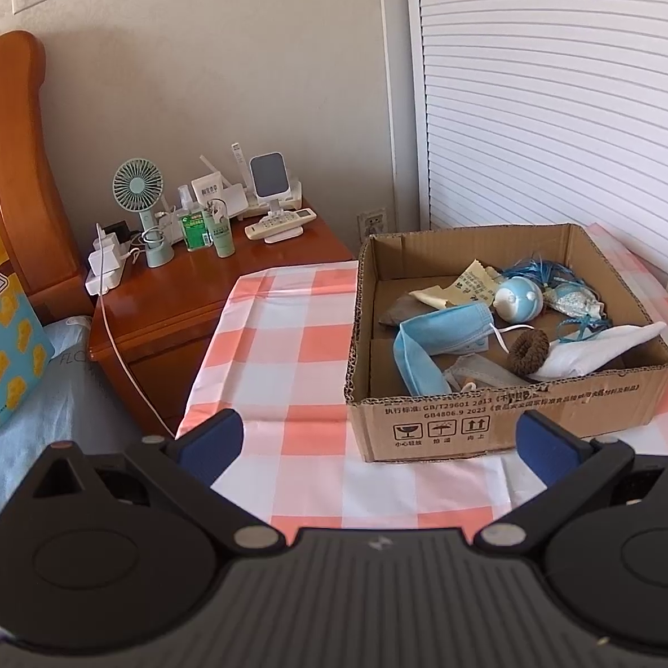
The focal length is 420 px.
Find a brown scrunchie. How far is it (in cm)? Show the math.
Position in the image: (529, 349)
Endpoints: (511, 372), (545, 333)
Size in the image = sqrt((545 - 511)**2 + (372 - 333)**2) = 52 px
Physical size ~ 4.4 cm
Distance from the camera = focal length * physical size / size in the image = 420 * 4.4 / 52 = 35.5 cm
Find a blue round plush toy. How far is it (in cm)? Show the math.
Position in the image: (520, 299)
Endpoints: (518, 277), (518, 324)
Size in the image = 324 - 277 = 47 px
Physical size ~ 4.5 cm
Distance from the camera = focal length * physical size / size in the image = 420 * 4.5 / 47 = 40.2 cm
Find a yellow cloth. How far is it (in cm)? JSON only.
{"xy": [469, 287], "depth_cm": 46.1}
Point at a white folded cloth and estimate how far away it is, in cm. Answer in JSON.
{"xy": [599, 349], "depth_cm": 27.1}
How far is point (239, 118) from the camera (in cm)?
84.3
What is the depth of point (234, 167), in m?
0.900
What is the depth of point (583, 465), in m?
0.080
